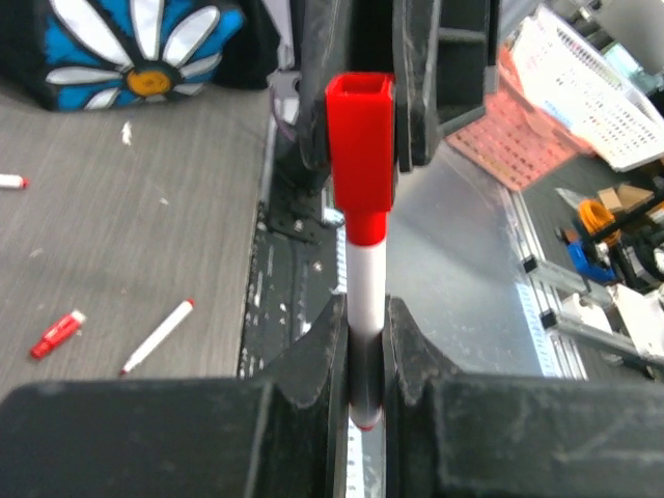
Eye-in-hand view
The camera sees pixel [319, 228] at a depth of 0.556 metres.
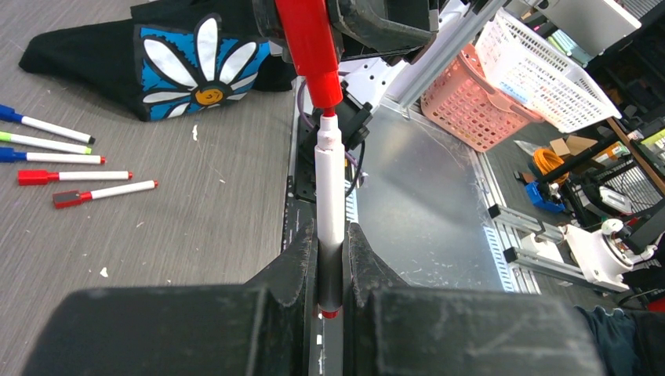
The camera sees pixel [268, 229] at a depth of 0.476 metres.
